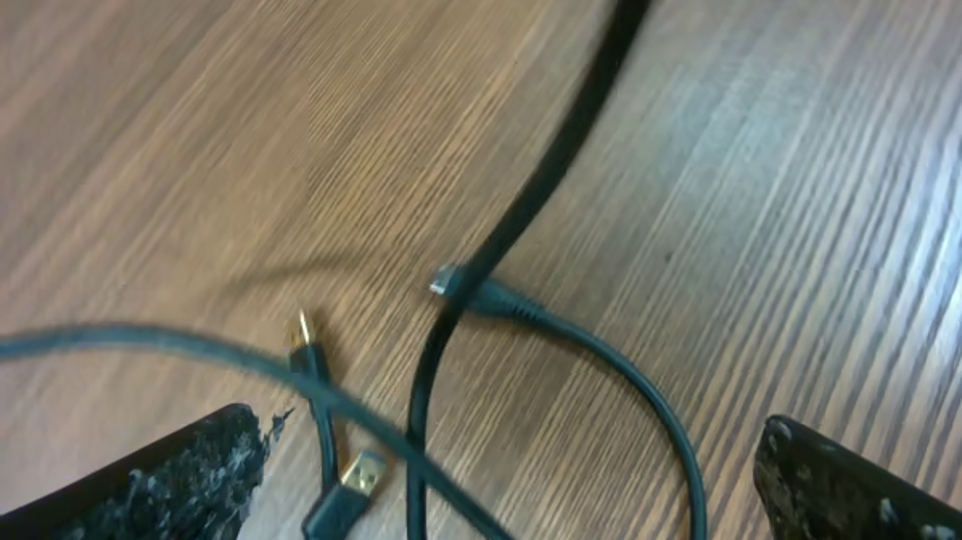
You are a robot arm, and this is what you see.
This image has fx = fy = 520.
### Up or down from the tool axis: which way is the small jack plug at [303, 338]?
In the gripper frame, the vertical direction toward the small jack plug at [303, 338] is down.

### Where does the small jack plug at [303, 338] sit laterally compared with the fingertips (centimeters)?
8.5 centimeters left to line up with the small jack plug at [303, 338].

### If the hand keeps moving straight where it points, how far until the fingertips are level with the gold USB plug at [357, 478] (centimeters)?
Around 6.5 centimeters to go.

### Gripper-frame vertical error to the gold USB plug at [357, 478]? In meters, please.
In gripper coordinates, the vertical correction needed to align with the gold USB plug at [357, 478] is 0.088 meters down.

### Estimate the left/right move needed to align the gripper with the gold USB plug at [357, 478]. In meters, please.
Best guess: 0.058 meters left.

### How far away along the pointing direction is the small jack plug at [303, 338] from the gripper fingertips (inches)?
The small jack plug at [303, 338] is 4.0 inches ahead.

